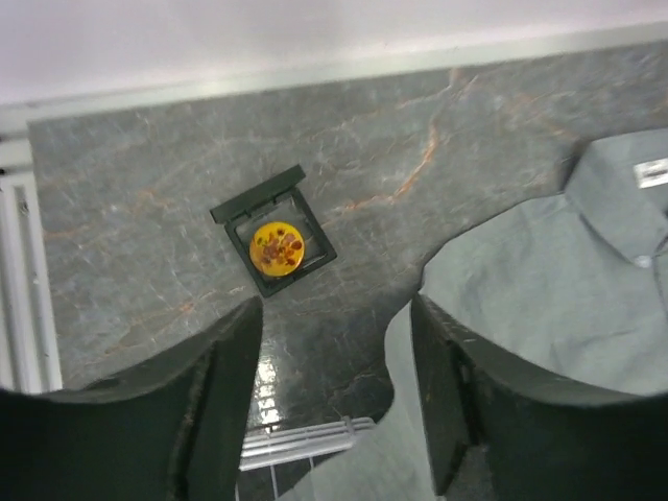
Operator: I want to know how far point (x=198, y=242) is from the camera. Use cm. Format: JSON
Robot: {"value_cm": 33.9}
Operator: Report the depth value at point (x=383, y=482). Use cm. Format: JSON
Robot: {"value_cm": 22.1}
Operator: So how far away from us is point (x=172, y=135) in this picture, in cm? Format: JSON
Robot: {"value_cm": 34.7}
Operator: Work out how far point (x=137, y=221) is from the camera's viewpoint. Use cm. Format: JSON
Robot: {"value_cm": 33.5}
Operator: From where this photo was taken, how far away is point (x=650, y=174), in cm? Format: JSON
Robot: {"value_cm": 38.4}
